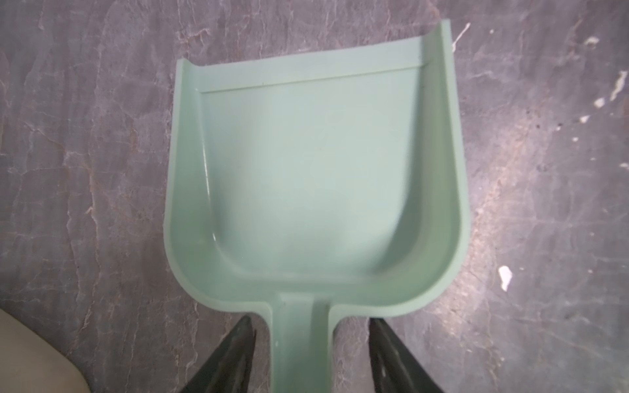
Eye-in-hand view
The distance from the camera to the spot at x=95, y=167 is 0.151 m.
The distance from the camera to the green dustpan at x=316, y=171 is 0.122 m.
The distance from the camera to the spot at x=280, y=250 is 0.125 m.
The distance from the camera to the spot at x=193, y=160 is 0.125 m.
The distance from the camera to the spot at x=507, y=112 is 0.111 m.
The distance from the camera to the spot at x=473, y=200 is 0.113 m.
